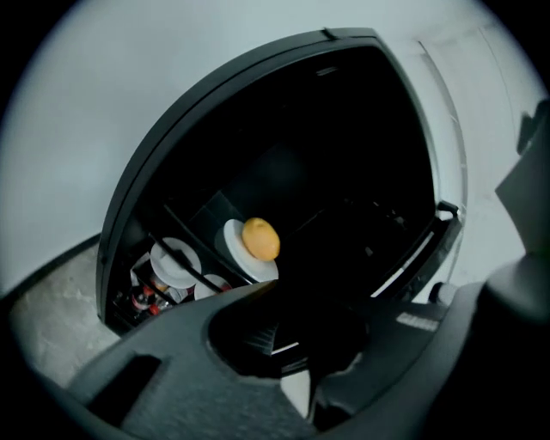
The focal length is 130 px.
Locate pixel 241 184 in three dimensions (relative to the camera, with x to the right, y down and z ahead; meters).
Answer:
(-0.108, -0.106, 0.380)

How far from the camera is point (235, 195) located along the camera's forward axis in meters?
0.39

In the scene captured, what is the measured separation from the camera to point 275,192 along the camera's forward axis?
400 millimetres

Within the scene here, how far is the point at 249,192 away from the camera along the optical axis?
15.34 inches

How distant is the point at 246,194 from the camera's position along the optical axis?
15.35 inches

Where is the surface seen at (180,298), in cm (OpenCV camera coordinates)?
(-33.8, 27.8, 34.5)

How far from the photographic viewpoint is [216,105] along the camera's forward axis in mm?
76

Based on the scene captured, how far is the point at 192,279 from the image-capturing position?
293 mm

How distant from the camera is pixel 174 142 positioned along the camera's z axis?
0.08 meters

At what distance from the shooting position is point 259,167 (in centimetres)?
37.4

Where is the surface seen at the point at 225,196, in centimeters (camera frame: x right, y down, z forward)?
(-16.1, -7.1, 38.4)

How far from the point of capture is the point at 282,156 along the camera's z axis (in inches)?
14.75
